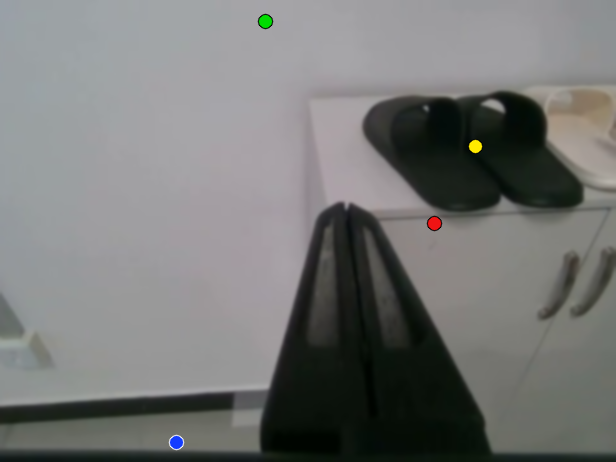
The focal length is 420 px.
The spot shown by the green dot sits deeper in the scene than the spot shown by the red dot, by 120 millimetres.
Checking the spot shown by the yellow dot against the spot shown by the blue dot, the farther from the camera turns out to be the spot shown by the blue dot.
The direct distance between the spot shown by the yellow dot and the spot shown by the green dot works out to 222 millimetres.
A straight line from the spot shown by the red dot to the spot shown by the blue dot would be 614 millimetres long.
